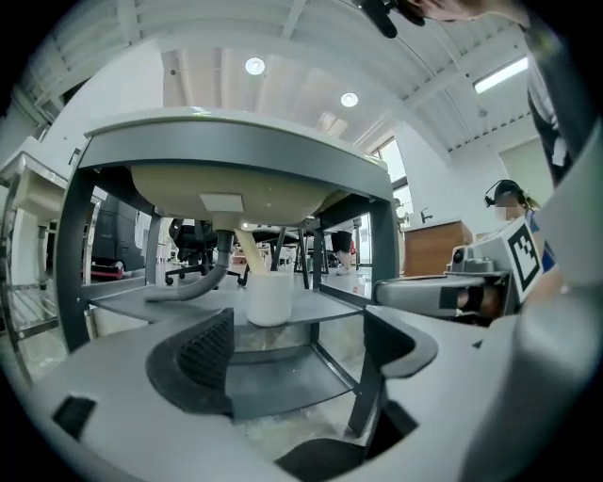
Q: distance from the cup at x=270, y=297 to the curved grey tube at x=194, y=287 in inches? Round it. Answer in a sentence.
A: The estimated distance from the curved grey tube at x=194, y=287 to the cup at x=270, y=297 is 8 inches.
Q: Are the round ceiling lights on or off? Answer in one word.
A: On
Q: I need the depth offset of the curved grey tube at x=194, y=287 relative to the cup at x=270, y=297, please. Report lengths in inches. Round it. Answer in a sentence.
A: The distance from the camera to the curved grey tube at x=194, y=287 minus the distance to the cup at x=270, y=297 comes out to 2 inches.
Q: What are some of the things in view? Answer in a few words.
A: Sink, drain pipe, white container, metal frame, ceiling lights
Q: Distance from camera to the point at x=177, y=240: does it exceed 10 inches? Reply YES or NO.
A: YES
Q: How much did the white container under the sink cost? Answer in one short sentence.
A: I can't tell its price from the photo.
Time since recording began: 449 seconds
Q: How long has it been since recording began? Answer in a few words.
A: 449 seconds
